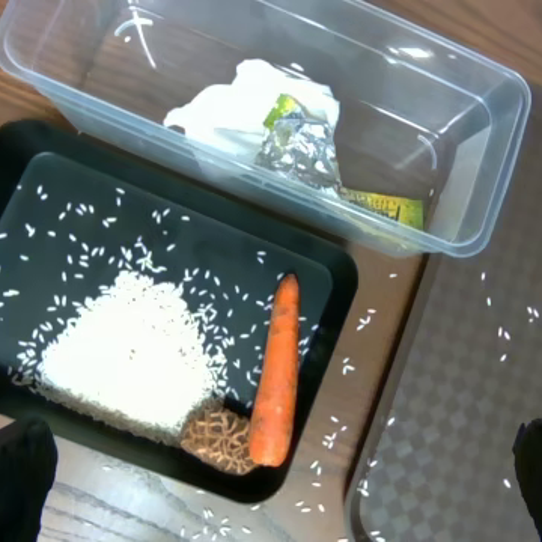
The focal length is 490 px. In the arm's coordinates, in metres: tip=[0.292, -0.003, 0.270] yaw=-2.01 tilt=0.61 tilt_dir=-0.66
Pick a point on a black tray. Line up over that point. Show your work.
Black tray: pixel (33, 157)
Spot straight below the gripper: (233, 366)
Error right in the picture ~ -0.152 m
Error up in the picture ~ 0.154 m
Picture right, in the arm's axes = (cos(yaw), sin(yaw)) = (cos(-2.01), sin(-2.01)) = (-0.425, -0.905)
Picture up, in the arm's axes = (-sin(yaw), cos(yaw)) = (0.905, -0.425)
Move = error right * picture right + error up * picture up = -0.152 * (-0.425, -0.905) + 0.154 * (0.905, -0.425) = (0.204, 0.072) m
New position = tip + move = (0.292, -0.003) + (0.204, 0.072) = (0.496, 0.069) m
Length of the move = sqrt(0.204**2 + 0.072**2) = 0.216 m
Lined up before moving (within 0.02 m)? 0.216 >= 0.02, so no
